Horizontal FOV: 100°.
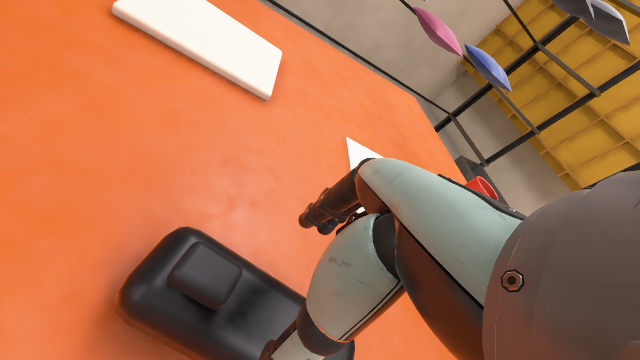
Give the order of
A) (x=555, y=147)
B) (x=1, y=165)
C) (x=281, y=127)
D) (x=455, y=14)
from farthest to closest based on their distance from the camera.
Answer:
1. (x=455, y=14)
2. (x=555, y=147)
3. (x=281, y=127)
4. (x=1, y=165)

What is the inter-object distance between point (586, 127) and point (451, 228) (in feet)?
13.142

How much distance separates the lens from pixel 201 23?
0.420 m

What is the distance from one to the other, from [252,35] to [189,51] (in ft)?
0.531

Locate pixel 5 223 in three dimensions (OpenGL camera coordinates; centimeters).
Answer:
(-20.7, -2.9, -17.8)

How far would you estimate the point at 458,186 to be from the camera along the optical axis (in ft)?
0.296

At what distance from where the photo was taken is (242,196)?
30.1 centimetres

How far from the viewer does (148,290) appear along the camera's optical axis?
162 millimetres

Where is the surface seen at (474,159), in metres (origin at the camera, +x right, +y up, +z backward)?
(2.335, 0.310, -4.097)

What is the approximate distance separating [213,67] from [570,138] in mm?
3955

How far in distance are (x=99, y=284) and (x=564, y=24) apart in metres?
3.930

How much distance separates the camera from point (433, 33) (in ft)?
5.782

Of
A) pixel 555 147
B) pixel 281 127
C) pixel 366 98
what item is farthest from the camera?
pixel 555 147

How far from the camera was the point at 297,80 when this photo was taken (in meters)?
0.538

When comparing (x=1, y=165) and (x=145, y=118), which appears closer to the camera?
(x=1, y=165)

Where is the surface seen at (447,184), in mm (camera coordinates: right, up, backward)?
(42, -1, -88)

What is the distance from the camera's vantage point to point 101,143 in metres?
0.244

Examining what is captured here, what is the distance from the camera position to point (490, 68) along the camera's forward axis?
2.060 metres

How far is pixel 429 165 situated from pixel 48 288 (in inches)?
27.55

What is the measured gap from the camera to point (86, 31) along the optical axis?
1.003 feet

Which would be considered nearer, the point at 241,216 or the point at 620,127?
the point at 241,216

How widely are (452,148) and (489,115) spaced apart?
0.696 m

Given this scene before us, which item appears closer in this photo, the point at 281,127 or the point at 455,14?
the point at 281,127
